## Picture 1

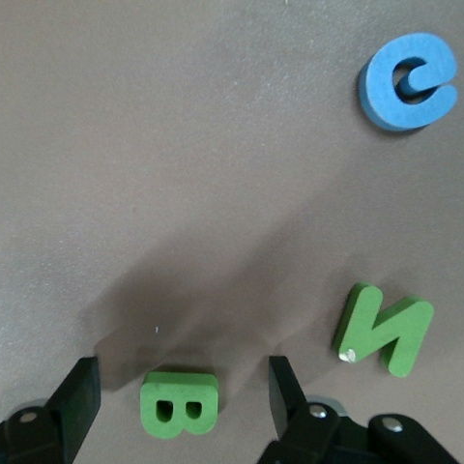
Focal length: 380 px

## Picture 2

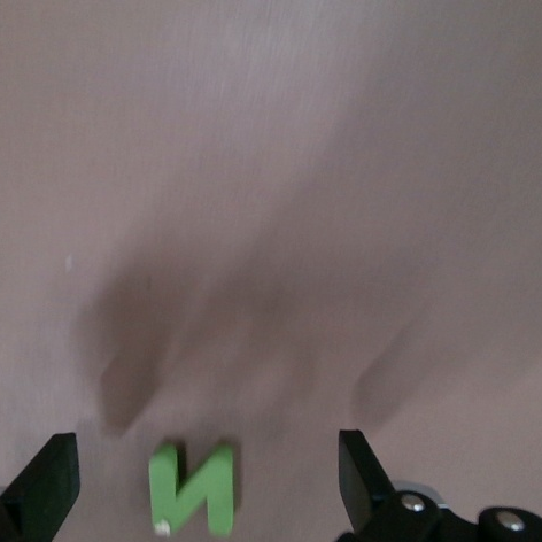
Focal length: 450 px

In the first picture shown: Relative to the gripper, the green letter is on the right.
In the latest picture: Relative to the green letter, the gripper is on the right.
